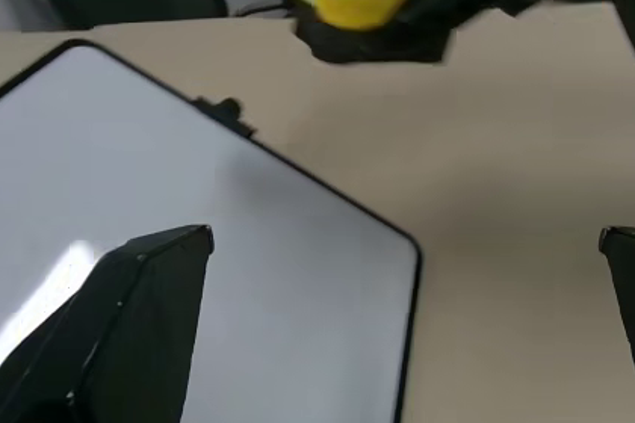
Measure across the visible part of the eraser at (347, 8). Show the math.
Actual span ~ 3.5 cm
Opposite edges: (311, 6), (397, 11)
Span in pixels = sqrt((397 - 311)**2 + (11 - 6)**2) = 86 px
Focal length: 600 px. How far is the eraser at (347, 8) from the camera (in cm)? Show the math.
Depth = focal length * actual span / span in pixels = 600 * 3.5 / 86 = 24.4 cm
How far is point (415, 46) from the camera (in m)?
0.254
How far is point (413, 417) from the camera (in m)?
0.261
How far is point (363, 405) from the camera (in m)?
0.266
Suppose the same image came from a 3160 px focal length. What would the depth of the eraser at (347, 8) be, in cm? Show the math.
Depth = focal length * actual span / span in pixels = 3160 * 3.5 / 86 = 128.6 cm
